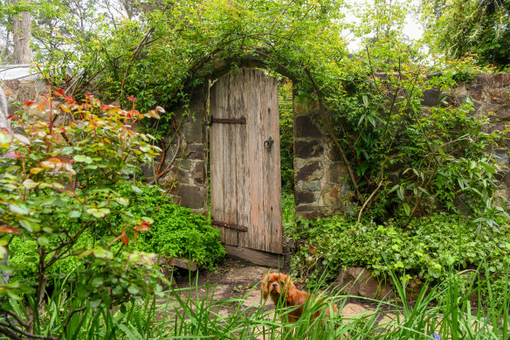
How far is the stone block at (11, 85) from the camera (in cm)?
390.8
